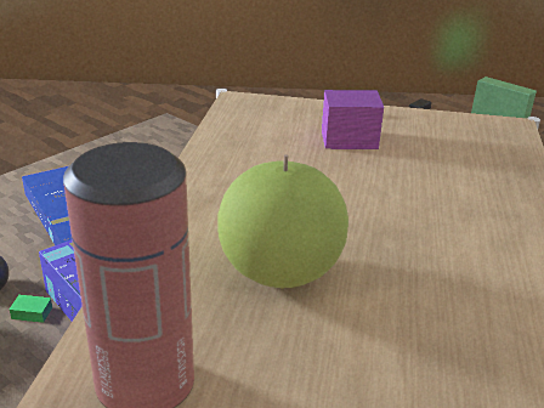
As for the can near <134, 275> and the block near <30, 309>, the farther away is the block.
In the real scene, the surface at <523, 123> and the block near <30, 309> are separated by 23.9 inches, point to point.
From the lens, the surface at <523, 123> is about 26.9 inches away.
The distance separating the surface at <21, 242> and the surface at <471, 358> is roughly 30.5 inches.
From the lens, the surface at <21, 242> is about 39.3 inches away.
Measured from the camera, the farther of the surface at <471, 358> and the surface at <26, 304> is the surface at <26, 304>.
